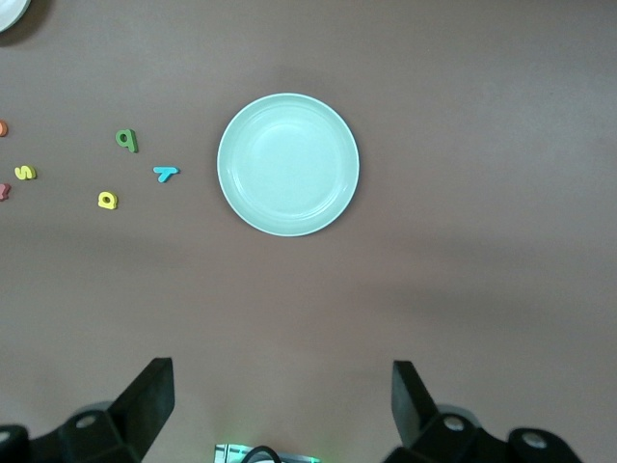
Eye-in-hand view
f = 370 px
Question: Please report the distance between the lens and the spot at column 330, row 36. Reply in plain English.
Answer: About 0.502 m.

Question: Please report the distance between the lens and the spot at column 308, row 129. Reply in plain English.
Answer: About 0.526 m.

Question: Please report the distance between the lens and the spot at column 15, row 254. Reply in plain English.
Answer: About 0.599 m.

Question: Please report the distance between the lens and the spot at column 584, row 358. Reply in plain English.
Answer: About 0.602 m.

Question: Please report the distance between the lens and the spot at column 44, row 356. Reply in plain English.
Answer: About 0.644 m.

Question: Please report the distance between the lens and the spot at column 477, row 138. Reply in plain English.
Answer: About 0.527 m.

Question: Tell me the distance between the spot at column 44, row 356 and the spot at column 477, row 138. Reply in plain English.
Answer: roughly 0.792 m

